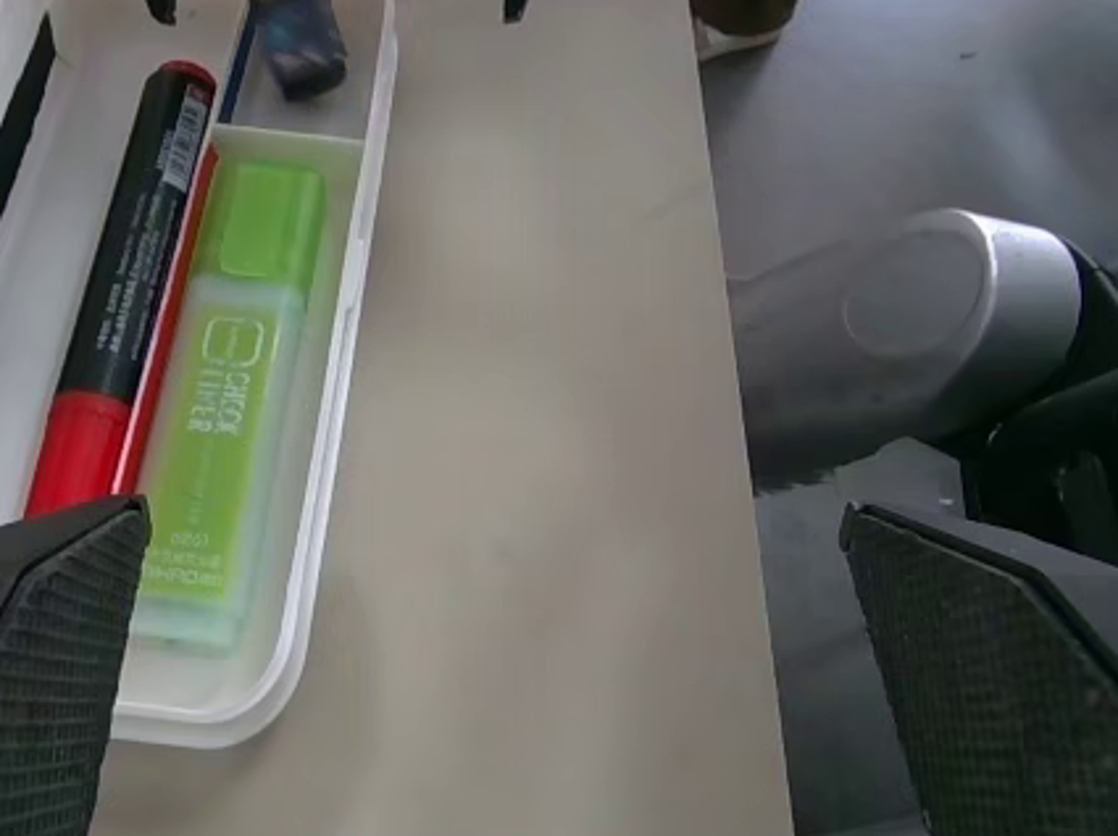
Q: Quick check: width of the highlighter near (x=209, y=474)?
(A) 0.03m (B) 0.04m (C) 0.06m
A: (A)
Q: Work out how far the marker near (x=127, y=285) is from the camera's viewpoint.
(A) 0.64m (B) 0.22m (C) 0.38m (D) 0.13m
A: (B)
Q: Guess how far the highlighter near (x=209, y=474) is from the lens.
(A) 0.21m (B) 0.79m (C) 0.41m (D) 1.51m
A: (A)
